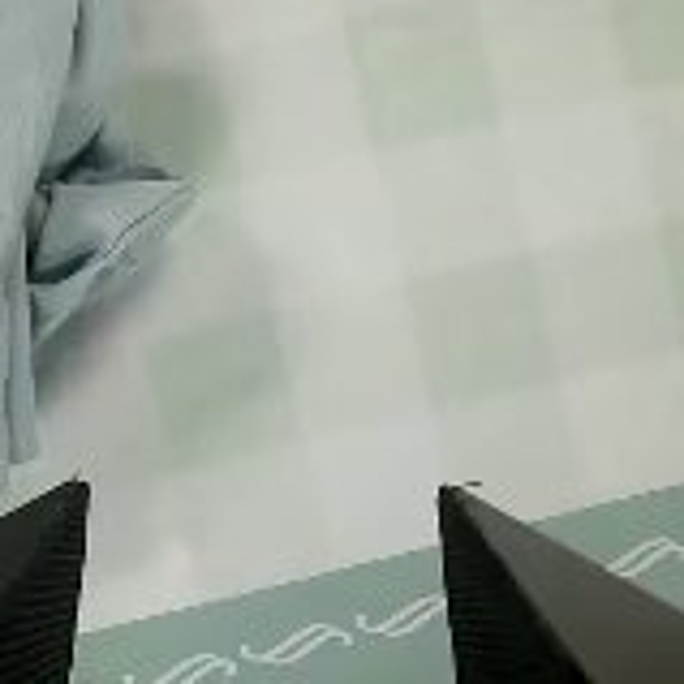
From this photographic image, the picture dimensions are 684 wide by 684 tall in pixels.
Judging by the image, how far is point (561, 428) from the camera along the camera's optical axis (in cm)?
29.9

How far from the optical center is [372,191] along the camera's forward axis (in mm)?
293

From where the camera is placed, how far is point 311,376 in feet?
0.96

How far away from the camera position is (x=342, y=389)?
293 mm

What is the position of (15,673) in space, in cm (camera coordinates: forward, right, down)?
(9.1, -2.9, 3.0)

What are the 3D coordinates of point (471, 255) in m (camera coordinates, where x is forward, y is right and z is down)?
(0.296, 0.036, -0.024)

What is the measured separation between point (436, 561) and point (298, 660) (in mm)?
48

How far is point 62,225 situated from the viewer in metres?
0.26

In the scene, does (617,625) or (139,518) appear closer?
(617,625)

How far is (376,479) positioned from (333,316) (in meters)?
0.05

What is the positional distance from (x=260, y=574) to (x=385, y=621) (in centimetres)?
3.8

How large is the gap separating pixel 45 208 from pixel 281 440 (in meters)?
0.09

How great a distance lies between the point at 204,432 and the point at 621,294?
0.410 ft

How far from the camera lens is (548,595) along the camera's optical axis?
0.300ft

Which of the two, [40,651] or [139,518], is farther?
[139,518]

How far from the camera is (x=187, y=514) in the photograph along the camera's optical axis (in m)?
0.29

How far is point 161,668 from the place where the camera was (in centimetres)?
28.7

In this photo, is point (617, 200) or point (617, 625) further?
point (617, 200)

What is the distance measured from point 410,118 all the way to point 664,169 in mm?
74

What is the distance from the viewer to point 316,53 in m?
0.29

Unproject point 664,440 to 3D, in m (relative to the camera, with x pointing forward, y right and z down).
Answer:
(0.302, 0.092, 0.028)
